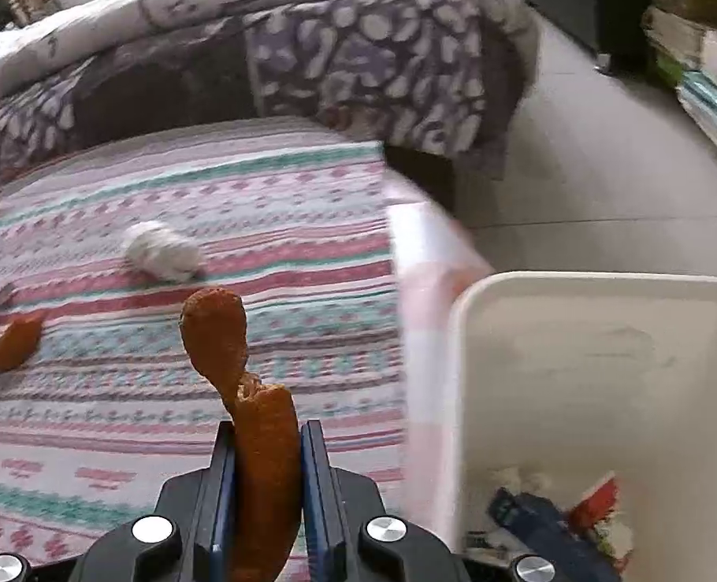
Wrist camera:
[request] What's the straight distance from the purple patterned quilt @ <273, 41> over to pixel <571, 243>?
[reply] I get 49.2 cm.
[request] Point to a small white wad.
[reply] <163, 251>
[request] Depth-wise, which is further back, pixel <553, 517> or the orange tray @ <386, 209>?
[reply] I don't see any orange tray in this image.
